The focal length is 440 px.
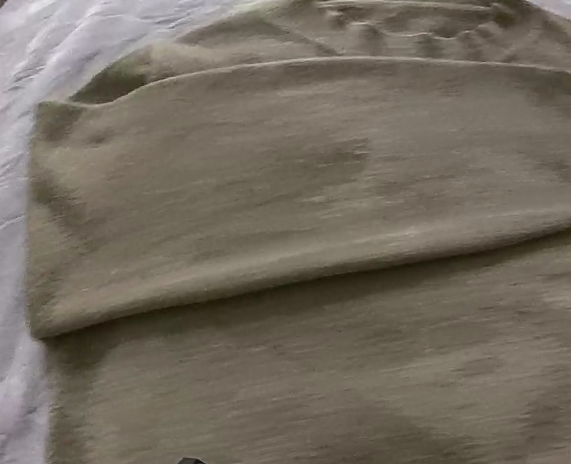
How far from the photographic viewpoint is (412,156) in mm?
199

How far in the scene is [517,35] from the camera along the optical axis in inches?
9.33

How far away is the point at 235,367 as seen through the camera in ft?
0.542

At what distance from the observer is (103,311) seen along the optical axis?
18.1 centimetres

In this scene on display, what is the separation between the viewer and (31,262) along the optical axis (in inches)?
7.79

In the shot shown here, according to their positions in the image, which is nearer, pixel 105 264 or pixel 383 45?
pixel 105 264

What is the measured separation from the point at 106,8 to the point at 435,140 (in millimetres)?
277

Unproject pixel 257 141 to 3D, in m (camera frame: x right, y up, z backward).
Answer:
(-0.014, 0.044, -0.211)

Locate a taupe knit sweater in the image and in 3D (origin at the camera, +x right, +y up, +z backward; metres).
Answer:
[392,290], at (0.042, -0.023, -0.170)

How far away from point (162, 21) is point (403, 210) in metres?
0.222

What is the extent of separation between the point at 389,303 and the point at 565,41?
0.220 meters

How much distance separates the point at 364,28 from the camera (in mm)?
242

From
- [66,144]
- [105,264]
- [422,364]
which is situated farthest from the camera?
[66,144]

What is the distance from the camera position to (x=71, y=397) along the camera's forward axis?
6.75 inches

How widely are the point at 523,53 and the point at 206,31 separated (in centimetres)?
19.3

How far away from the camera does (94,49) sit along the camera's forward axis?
282 millimetres

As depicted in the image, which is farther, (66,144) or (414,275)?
(66,144)

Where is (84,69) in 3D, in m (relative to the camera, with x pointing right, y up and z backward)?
(-0.145, 0.119, -0.274)
